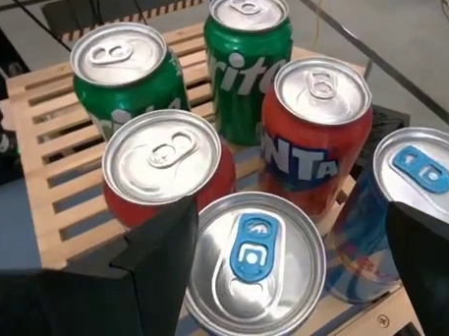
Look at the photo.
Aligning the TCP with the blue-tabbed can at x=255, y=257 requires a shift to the left.
